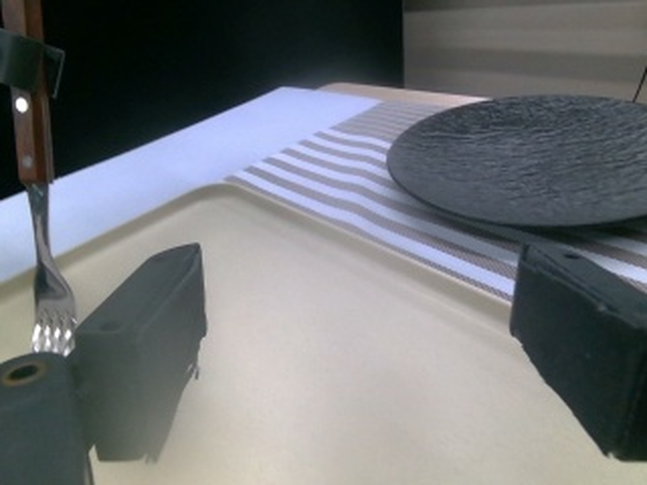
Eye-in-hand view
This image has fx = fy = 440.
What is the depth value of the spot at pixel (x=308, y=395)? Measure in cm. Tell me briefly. It's 19.5 cm away.
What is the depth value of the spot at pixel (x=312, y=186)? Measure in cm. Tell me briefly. It's 36.8 cm away.
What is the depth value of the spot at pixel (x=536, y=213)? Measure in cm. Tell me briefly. It's 26.1 cm away.
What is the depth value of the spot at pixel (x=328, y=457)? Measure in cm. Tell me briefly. It's 17.0 cm away.
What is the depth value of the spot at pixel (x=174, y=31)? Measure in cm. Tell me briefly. It's 82.2 cm away.
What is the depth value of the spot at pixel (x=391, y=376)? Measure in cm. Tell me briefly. It's 19.5 cm away.
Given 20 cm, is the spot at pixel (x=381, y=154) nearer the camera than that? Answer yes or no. no
